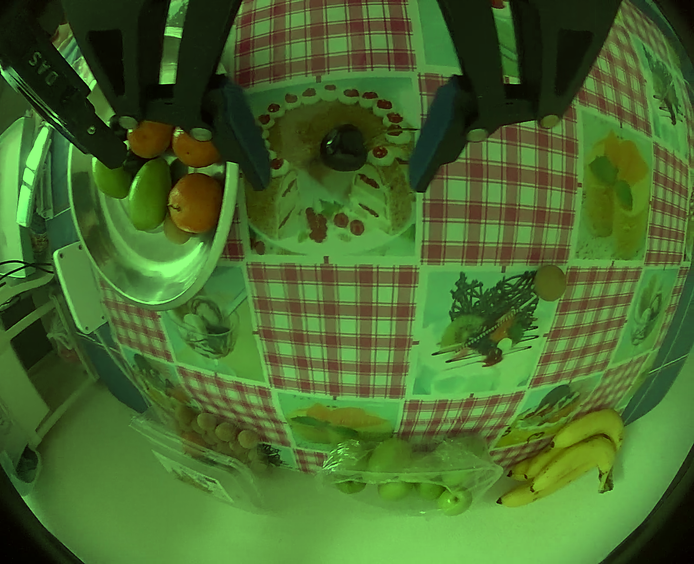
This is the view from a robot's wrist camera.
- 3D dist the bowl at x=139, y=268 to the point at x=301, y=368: 17.8 centimeters
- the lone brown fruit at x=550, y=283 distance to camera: 13.8 centimeters
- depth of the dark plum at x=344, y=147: 13.6 centimeters
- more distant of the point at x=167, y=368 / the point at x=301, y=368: the point at x=167, y=368
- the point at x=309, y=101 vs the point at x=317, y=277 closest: the point at x=309, y=101
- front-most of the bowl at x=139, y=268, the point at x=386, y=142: the point at x=386, y=142
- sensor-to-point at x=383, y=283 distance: 17.6 centimeters
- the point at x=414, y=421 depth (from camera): 21.3 centimeters
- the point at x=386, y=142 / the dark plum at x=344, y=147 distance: 2.9 centimeters
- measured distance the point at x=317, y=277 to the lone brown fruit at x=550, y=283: 16.2 centimeters
